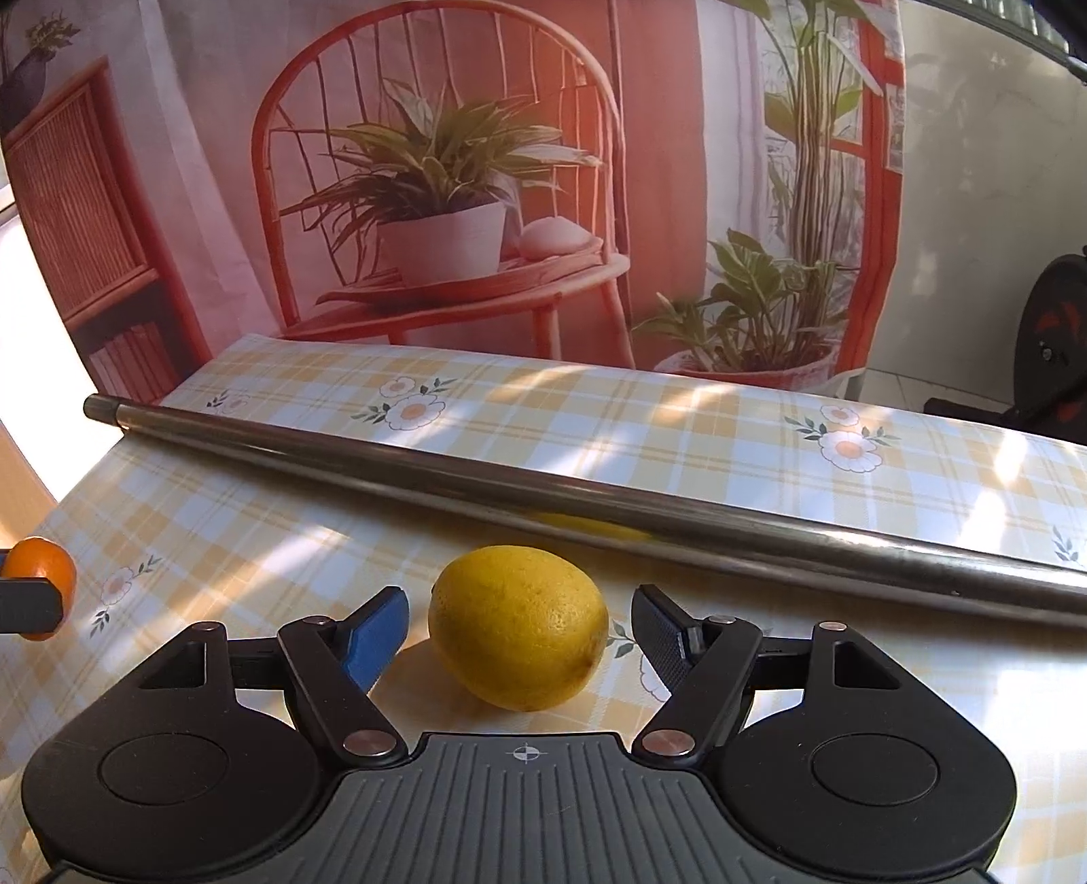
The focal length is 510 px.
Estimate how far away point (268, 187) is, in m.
0.438
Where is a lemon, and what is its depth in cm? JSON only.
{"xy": [520, 625], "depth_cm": 14.9}
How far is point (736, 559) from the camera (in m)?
0.188
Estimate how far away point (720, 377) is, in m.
0.731
